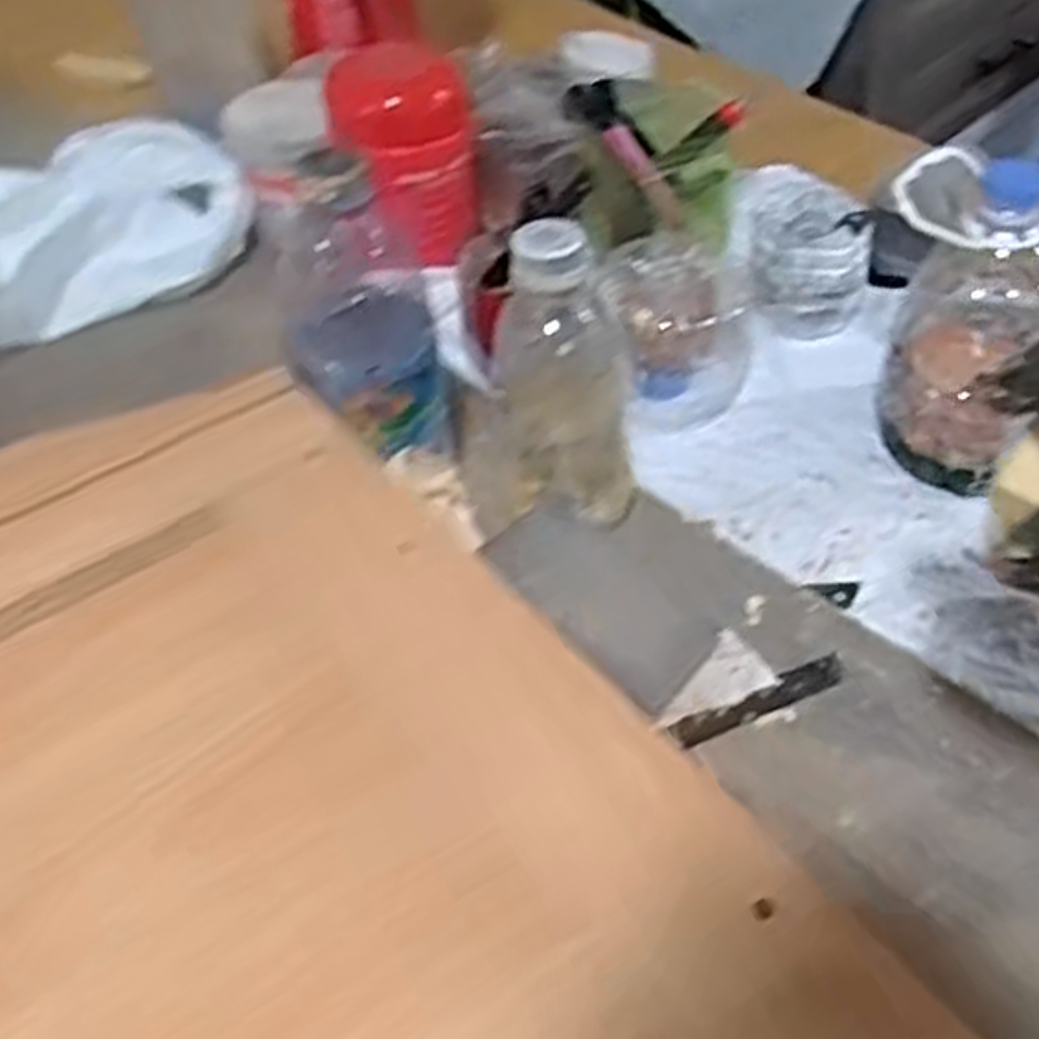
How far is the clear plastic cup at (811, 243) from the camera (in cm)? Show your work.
Edge pixels: (794, 167), (795, 340)
Physical span ≈ 10.6 cm
Span in pixels = sqrt((795 - 794)^2 + (340 - 167)^2) = 173 px
Focal length ≈ 1270 px
Depth = focal length * physical span / span in pixels = 1270 * 10.6 / 173 = 77.8 cm
